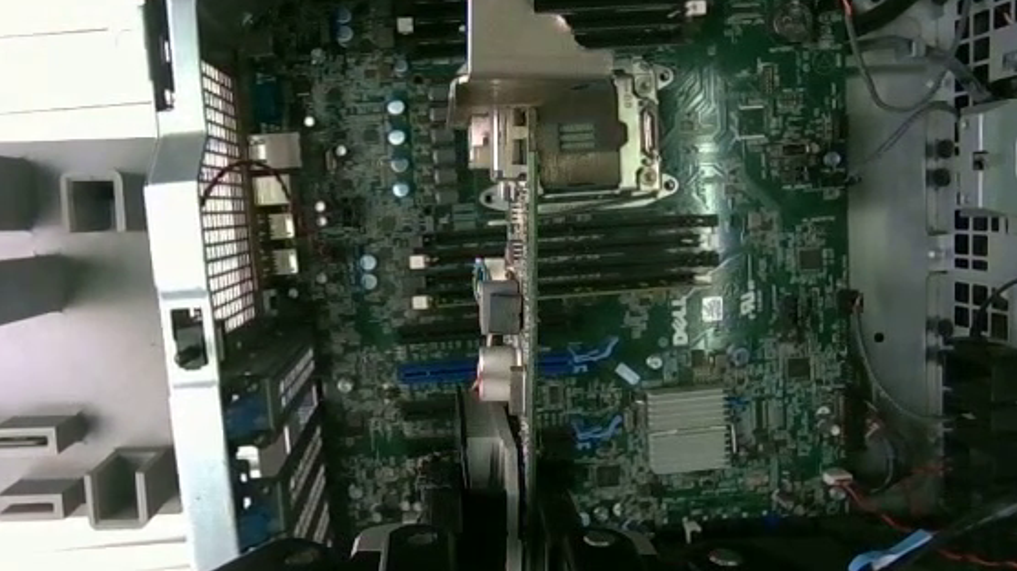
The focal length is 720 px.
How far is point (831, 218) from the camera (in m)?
0.378
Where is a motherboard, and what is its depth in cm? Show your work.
Pixel: (686, 323)
Edge pixels: (266, 261), (845, 240)
Size in the image = √((845 − 266)² + (261 − 240)²) = 579 px
True size ≈ 30.2 cm
Depth = focal length × true size / size in the image = 720 × 30.2 / 579 = 37.6 cm
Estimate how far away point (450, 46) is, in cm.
36.3
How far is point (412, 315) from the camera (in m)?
0.378
